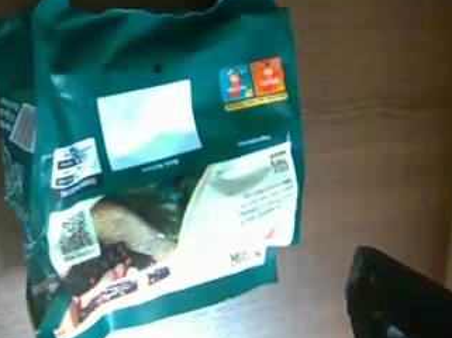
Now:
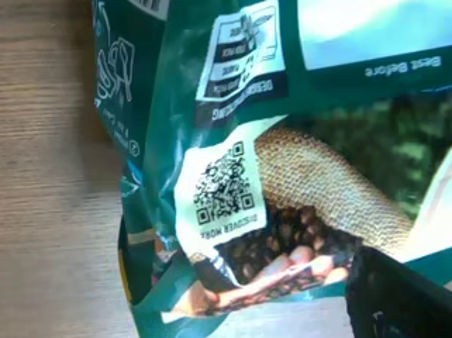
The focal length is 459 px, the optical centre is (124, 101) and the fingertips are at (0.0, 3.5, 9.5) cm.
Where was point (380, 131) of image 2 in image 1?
[153, 198]
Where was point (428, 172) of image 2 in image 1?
[179, 216]
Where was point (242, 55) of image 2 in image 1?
[72, 165]
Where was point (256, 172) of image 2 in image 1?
[92, 226]
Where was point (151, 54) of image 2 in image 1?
[29, 168]
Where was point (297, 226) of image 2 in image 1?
[116, 252]
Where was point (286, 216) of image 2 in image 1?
[110, 248]
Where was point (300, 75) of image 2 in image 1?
[109, 174]
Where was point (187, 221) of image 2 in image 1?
[56, 252]
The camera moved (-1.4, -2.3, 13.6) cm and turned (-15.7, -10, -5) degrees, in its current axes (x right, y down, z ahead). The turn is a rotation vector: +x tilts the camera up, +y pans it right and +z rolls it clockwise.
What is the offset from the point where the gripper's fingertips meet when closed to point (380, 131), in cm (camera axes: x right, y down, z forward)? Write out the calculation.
In image 1: (153, 198)
Lens distortion: small
Without the rotation = (153, 198) rotated by (15.7, 10, 5) degrees = (231, 77)
Parallax in x = 231 - 380 = -149 px
Pixels from centre = 231 - 124 = 107 px
Depth = (focal length × move right - pixels from centre × move ahead) / parallax = (459 × (-1.4) - 107 × 13.6) / (-149) = (-642.6 - 1455.2) / (-149) = -2097.8 / (-149) = 14.1 cm
Right of the camera = (x - centre x) × depth / focal length = (380 - 124) × 14.1 / 459 = 7.9 cm
Down from the camera = (y - centre y) × depth / focal length = (131 - 101) × 14.1 / 459 = 0.9 cm
Offset = (right, down, depth) - fingertips = (7.9, 0.9, 14.1) - (0.0, 3.5, 9.5) = (7.9, -2.6, 4.6) cm
If I closed now, would that point be between the fingertips? no
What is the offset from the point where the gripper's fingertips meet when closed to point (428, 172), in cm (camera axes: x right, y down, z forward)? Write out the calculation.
In image 1: (179, 216)
Lens distortion: small
Without the rotation = (179, 216) rotated by (15.7, 10, 5) degrees = (255, 97)
Parallax in x = 255 - 428 = -173 px
Pixels from centre = 255 - 124 = 131 px
Depth = (focal length × move right - pixels from centre × move ahead) / parallax = (459 × (-1.4) - 131 × 13.6) / (-173) = (-642.6 - 1781.6) / (-173) = -2424.2 / (-173) = 14.0 cm
Right of the camera = (x - centre x) × depth / focal length = (428 - 124) × 14.0 / 459 = 9.3 cm
Down from the camera = (y - centre y) × depth / focal length = (172 - 101) × 14.0 / 459 = 2.2 cm
Offset = (right, down, depth) - fingertips = (9.3, 2.2, 14.0) - (0.0, 3.5, 9.5) = (9.3, -1.3, 4.5) cm
If I closed now, would that point be between the fingertips? no
